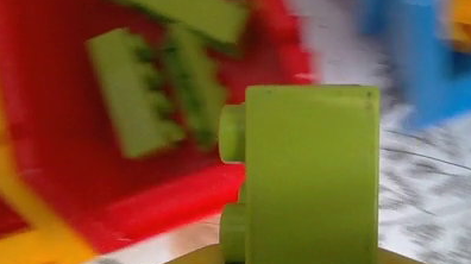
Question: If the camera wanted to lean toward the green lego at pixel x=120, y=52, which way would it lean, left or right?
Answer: Left

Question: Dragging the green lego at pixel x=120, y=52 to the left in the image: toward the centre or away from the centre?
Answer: Away from the centre

